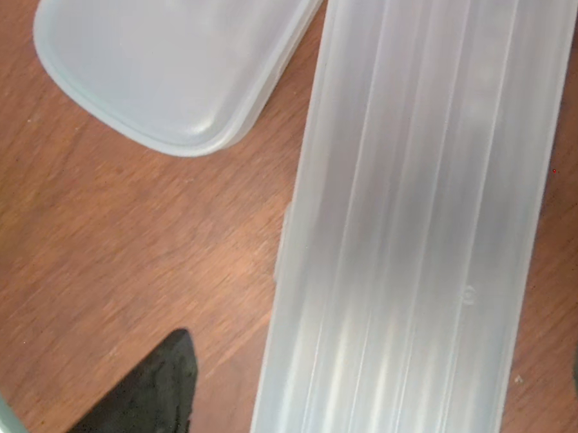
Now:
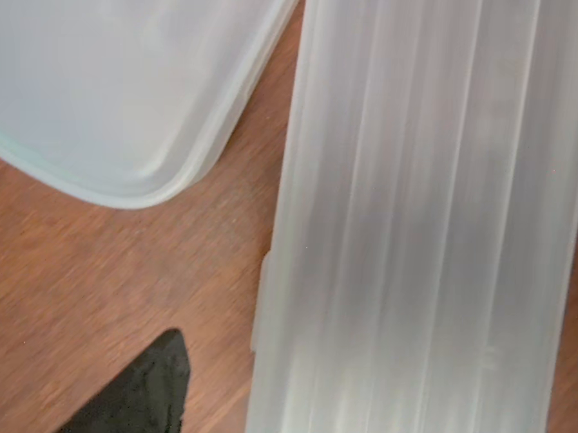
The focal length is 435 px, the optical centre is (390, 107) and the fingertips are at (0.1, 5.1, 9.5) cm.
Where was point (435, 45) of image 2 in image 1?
[431, 34]
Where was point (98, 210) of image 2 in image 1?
[158, 161]
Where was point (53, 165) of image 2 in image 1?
[127, 117]
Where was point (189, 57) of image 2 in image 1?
[235, 41]
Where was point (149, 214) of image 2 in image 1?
[197, 166]
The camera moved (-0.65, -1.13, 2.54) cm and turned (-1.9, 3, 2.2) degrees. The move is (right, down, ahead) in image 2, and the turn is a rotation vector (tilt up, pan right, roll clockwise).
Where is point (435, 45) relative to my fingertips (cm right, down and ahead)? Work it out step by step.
Same point in image 1: (431, 34)
Lens distortion: small
Without the rotation = (431, 34) rotated by (1.9, -3, -2.2) degrees = (405, 18)
Parallax in x = 405 − 435 = -30 px
Pixels from centre = 405 − 390 = 15 px
Depth = (focal length × move right − pixels from centre × move ahead) / parallax = (435 × (-0.65) − 15 × 2.54) / (-30) = (-282.75 − 38.1) / (-30) = -320.85 / (-30) = 10.7 cm
Right of the camera = (x − centre x) × depth / focal length = (435 − 390) × 10.7 / 435 = 1.1 cm
Down from the camera = (y − centre y) × depth / focal length = (45 − 107) × 10.7 / 435 = -1.5 cm
Offset = (right, down, depth) − fingertips = (1.1, -1.5, 10.7) − (0.1, 5.1, 9.5) = (1.0, -6.6, 1.2) cm
Between the fingers? no
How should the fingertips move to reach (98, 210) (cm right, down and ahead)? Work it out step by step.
Same point in image 1: (158, 161)
Lens distortion: small
Without the rotation = (158, 161) rotated by (1.9, -3, -2.2) degrees = (131, 157)
Parallax in y = 157 − 210 = -53 px
Pixels from centre = 157 − 107 = 50 px
Depth = (focal length × move down − pixels from centre × move ahead) / parallax = (435 × (-1.13) − 50 × 2.54) / (-53) = (-491.55 − 127) / (-53) = -618.55 / (-53) = 11.7 cm
Right of the camera ≈ -7.9 cm
Down from the camera ≈ 2.6 cm
Offset = (right, down, depth) − fingertips = (-7.9, 2.6, 11.7) − (0.1, 5.1, 9.5) = (-8.0, -2.5, 2.2) cm
Between the fingers? no
